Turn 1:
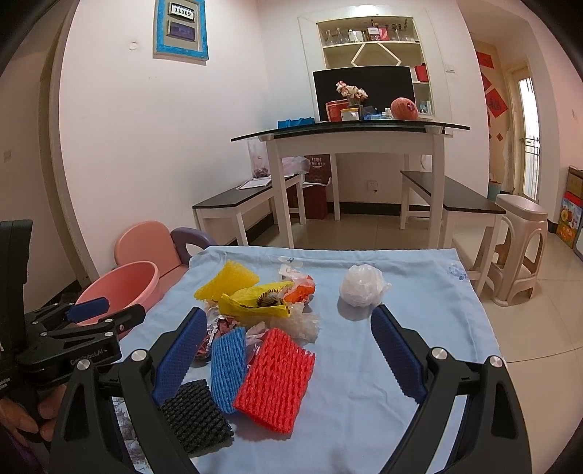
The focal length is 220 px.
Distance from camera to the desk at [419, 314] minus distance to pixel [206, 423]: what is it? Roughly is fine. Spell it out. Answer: eleven centimetres
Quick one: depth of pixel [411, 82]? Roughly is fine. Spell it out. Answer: one hundred eight centimetres
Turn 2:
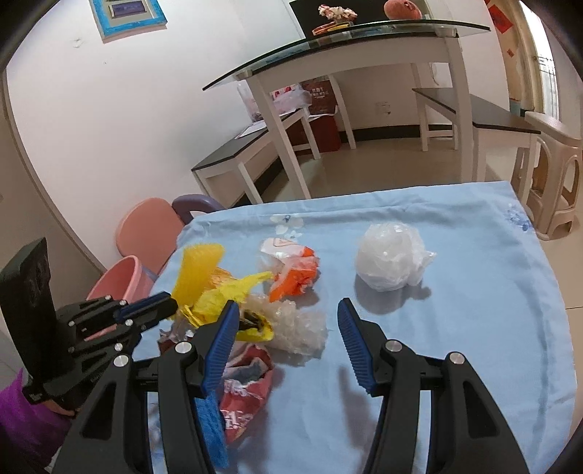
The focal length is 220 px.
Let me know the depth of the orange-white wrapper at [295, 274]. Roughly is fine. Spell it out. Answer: nineteen centimetres
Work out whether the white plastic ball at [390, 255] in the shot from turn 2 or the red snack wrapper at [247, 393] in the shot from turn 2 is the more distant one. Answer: the white plastic ball
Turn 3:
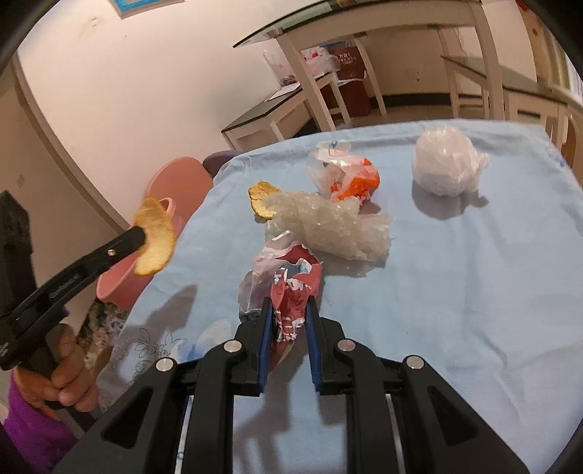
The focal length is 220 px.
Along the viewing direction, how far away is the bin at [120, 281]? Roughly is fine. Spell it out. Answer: twenty-four centimetres
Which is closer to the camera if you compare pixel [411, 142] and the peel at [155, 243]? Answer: the peel at [155, 243]
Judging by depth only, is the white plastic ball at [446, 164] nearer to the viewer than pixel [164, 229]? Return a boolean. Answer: true
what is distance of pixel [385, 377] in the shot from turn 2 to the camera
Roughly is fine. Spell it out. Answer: six centimetres
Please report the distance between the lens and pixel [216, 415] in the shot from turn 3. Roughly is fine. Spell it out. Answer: four centimetres
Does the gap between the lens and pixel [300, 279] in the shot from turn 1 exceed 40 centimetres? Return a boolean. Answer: false
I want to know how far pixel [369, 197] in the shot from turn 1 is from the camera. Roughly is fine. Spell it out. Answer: one hundred eighty-seven centimetres
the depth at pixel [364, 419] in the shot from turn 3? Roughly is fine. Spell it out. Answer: four centimetres
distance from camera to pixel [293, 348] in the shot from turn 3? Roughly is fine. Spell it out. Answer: fourteen centimetres
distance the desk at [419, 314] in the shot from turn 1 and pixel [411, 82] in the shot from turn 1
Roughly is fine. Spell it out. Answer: one hundred sixty-four centimetres
